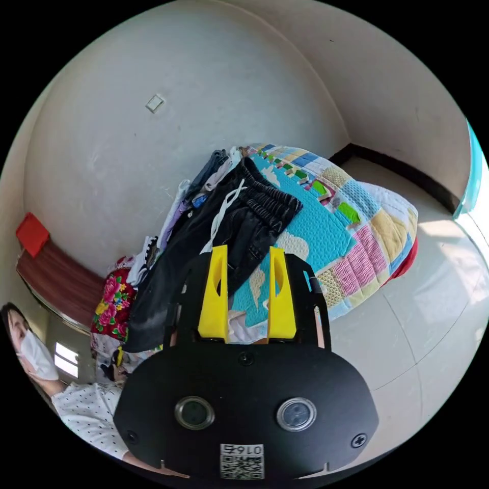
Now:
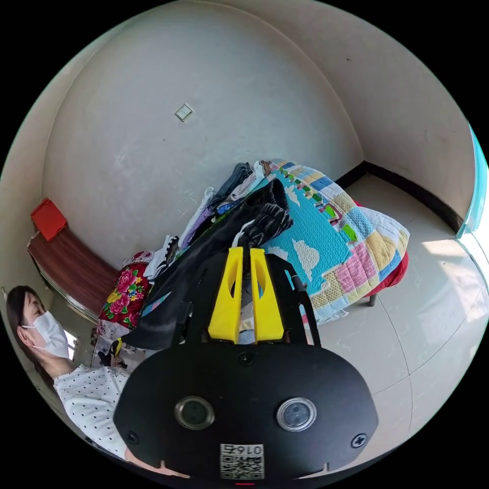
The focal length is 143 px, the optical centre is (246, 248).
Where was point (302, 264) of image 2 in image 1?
hidden
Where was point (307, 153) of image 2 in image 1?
[289, 136]
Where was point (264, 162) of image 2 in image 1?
[242, 148]
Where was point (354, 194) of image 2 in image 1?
hidden
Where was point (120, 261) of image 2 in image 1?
[105, 268]
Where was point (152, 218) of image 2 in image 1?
[129, 220]
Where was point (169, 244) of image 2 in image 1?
[148, 246]
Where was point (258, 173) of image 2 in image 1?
[235, 158]
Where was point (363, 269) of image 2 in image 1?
[371, 262]
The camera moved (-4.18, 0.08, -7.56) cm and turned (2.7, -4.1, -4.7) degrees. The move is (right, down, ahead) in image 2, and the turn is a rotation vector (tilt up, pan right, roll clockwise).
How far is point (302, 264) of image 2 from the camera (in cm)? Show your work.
In image 1: hidden, so can't triangulate
Depth ≈ 27.1 cm
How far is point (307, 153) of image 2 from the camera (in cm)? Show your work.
In image 1: (289, 136)
Lens distortion: too large to triangulate
Depth ≈ 91.9 cm
